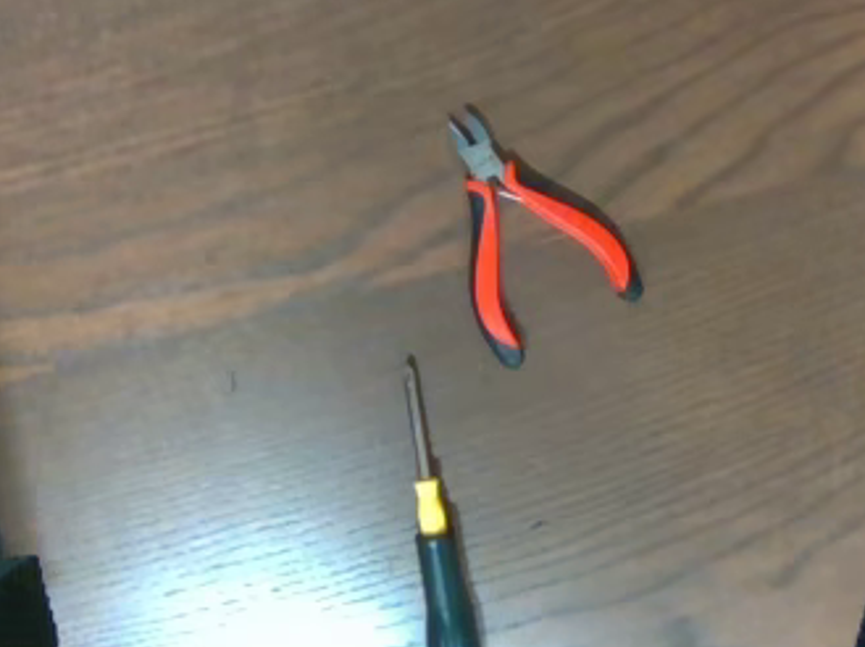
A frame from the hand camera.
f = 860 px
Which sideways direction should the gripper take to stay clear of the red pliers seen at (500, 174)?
left
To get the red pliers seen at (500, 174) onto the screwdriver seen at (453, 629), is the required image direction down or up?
down
